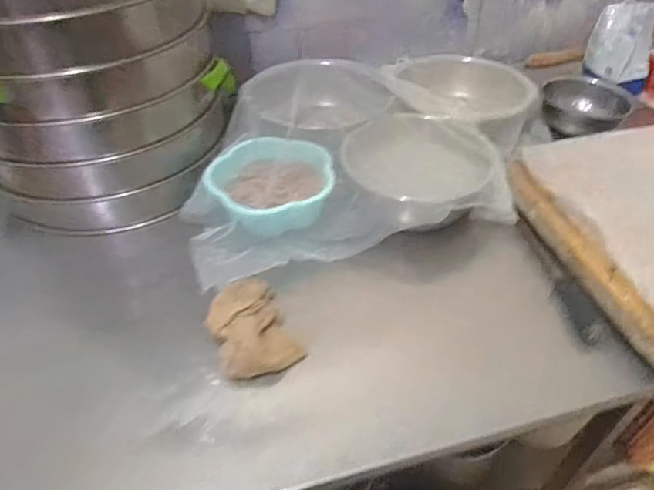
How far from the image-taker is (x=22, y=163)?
0.98 meters

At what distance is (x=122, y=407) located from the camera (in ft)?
3.94

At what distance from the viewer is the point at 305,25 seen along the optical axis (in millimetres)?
1457

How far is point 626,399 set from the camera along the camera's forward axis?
77.4 centimetres

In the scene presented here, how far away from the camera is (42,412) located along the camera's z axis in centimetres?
110.1

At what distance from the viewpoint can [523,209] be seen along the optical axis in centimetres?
102.2

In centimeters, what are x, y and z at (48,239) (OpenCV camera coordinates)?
(-60.6, -1.1, 108.3)

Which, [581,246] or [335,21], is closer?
[581,246]

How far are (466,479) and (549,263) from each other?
561 mm

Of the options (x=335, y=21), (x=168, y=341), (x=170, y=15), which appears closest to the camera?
(x=170, y=15)

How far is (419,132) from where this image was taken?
3.539 ft

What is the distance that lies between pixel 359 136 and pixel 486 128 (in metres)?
0.33

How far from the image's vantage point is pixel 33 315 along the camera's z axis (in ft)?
3.50

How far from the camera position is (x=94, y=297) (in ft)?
3.68

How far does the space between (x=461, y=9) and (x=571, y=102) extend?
47.7 centimetres

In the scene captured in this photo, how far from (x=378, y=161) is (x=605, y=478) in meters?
1.04

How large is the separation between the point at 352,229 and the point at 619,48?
112.5 centimetres

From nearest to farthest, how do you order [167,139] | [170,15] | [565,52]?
[170,15] < [167,139] < [565,52]

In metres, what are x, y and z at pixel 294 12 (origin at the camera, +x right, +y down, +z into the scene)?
(-0.095, -0.691, 1.424)

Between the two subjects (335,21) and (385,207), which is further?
(335,21)

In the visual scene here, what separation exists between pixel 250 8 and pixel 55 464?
124.9 cm

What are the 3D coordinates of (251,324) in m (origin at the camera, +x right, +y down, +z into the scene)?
(-0.124, 0.133, 0.807)

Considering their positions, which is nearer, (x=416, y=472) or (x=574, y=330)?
(x=574, y=330)
